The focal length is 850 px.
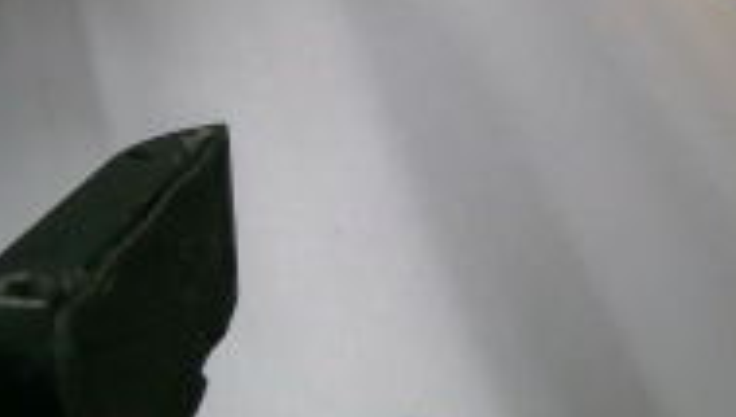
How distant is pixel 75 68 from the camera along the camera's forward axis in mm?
276

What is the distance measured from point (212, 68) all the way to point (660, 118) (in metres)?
0.136

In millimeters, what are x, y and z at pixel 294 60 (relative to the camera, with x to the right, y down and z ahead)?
(-22, -46, 262)

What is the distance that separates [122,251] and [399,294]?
0.153 m

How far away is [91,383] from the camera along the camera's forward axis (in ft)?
0.234

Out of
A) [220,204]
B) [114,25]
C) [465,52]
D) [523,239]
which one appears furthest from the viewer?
[114,25]

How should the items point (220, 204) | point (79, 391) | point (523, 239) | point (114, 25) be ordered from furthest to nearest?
point (114, 25)
point (523, 239)
point (220, 204)
point (79, 391)

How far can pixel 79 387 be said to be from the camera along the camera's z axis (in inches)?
2.74

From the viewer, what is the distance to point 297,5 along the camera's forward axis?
27.0 cm

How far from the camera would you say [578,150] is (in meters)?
0.231

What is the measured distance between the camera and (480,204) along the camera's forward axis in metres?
0.230

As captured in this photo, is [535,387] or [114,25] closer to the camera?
[535,387]

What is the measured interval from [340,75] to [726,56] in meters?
0.115

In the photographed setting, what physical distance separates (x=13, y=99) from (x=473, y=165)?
146 mm

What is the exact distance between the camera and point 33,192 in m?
0.259

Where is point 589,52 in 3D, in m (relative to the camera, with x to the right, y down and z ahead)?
(0.066, -0.046, 0.243)

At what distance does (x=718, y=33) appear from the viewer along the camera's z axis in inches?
9.35

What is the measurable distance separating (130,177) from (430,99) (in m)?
0.170

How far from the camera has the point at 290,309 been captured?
22.8 centimetres

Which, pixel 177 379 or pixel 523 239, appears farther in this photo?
pixel 523 239

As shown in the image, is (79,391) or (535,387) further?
(535,387)

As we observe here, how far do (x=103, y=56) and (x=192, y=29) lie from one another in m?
0.029

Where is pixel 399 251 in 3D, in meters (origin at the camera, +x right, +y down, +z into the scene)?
(0.009, 0.011, 0.229)
